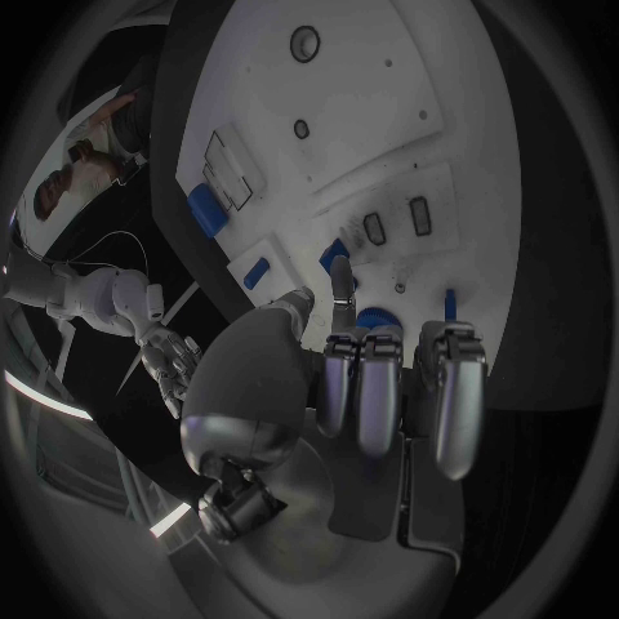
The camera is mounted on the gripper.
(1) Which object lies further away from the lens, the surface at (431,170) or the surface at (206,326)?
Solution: The surface at (206,326)
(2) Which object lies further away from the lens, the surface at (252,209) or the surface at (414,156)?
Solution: The surface at (252,209)
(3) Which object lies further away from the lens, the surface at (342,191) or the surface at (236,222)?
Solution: The surface at (236,222)
